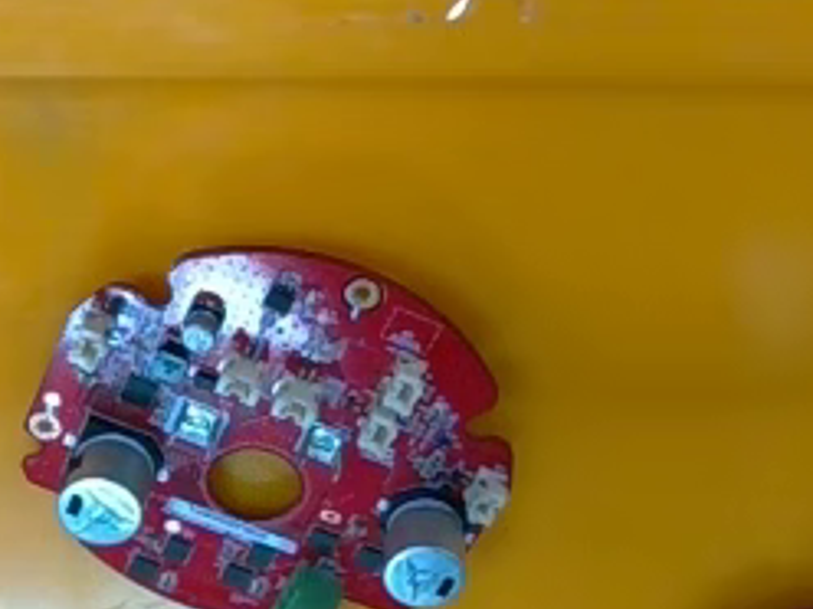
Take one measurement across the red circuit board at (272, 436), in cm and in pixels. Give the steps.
Real size ≈ 9.0 cm
Endpoints: (57, 350), (489, 523)
Size in the image = sqrt((489 - 57)^2 + (523 - 350)^2) = 465 px
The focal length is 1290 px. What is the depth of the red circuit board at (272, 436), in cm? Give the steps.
Depth = focal length * real size / size in the image = 1290 * 9.0 / 465 = 25.0 cm
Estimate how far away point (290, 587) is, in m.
0.27
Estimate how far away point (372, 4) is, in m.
0.17
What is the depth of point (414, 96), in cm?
23.5
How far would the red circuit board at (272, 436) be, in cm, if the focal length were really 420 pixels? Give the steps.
Depth = focal length * real size / size in the image = 420 * 9.0 / 465 = 8.1 cm
